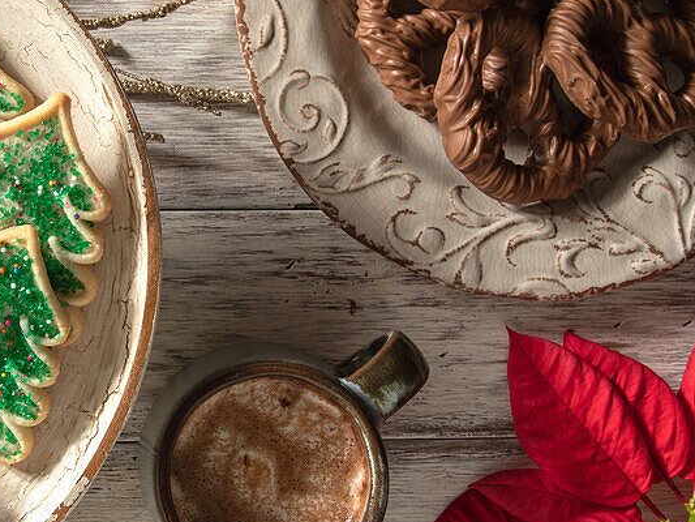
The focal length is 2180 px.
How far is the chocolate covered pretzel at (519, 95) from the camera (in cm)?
74.3
